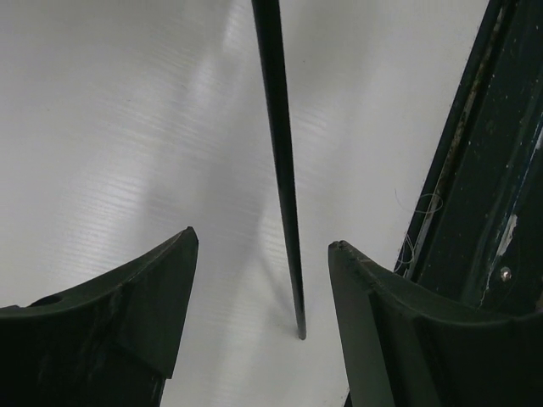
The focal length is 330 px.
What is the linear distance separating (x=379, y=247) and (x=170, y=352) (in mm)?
177

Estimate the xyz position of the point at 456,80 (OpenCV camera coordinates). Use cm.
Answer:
(14.1, -9.7, 25.2)

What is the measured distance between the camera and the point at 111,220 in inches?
7.97

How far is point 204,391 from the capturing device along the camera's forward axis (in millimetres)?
227

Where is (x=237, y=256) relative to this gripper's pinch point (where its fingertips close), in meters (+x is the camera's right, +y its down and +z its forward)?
(-0.018, 0.014, 0.075)

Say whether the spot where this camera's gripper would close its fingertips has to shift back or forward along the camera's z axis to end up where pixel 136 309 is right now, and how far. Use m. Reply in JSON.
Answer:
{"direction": "back", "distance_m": 0.059}

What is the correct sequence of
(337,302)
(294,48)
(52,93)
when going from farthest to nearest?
1. (294,48)
2. (52,93)
3. (337,302)

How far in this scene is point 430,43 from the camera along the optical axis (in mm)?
244

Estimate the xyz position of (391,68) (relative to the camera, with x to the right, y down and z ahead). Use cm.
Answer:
(8.5, -10.1, 23.8)

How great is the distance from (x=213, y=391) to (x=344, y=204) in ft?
0.525

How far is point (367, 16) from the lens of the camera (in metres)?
0.230

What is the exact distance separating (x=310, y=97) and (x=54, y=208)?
0.571 ft

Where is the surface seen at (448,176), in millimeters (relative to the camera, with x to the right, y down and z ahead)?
(139, -24, 262)

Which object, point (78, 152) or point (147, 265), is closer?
point (147, 265)

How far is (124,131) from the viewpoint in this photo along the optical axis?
0.200m

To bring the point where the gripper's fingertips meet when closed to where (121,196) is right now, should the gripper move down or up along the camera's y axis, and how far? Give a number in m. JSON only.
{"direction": "up", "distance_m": 0.026}

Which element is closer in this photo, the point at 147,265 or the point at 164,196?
the point at 147,265

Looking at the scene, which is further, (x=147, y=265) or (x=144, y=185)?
(x=144, y=185)

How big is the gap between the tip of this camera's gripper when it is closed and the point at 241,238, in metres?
0.076

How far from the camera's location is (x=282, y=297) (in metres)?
0.234

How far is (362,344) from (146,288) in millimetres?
65

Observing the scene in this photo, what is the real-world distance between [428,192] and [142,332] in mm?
234

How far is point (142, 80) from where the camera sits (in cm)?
19.9

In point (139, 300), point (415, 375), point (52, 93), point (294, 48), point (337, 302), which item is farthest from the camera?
point (294, 48)

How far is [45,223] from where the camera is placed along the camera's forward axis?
194mm

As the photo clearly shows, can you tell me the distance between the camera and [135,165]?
0.203m
